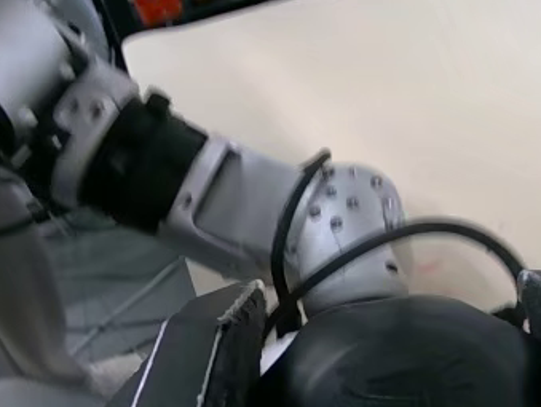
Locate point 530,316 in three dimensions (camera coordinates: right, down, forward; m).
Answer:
(0.039, 0.017, 0.091)

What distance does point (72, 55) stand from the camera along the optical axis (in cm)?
28.9

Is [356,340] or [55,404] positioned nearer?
[356,340]

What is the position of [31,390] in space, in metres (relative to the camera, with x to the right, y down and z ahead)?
(-0.163, 0.127, 0.428)

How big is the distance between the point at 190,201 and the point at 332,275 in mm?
77

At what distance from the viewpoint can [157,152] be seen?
0.933 ft

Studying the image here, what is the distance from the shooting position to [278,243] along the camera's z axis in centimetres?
26.8

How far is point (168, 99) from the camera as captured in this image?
29.3 cm

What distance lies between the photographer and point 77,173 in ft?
0.905

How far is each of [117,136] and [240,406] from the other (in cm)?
21.7

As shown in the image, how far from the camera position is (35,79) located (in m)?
0.271

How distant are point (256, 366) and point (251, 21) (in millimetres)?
672

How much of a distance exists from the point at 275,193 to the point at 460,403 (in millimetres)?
218

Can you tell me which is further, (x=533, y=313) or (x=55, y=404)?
(x=55, y=404)

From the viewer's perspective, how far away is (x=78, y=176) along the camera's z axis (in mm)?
277

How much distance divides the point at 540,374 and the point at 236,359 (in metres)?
0.040

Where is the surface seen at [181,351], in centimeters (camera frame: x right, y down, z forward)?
(-1.1, 1.8, 7.5)

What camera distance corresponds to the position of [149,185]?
282mm

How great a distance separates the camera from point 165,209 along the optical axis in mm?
283
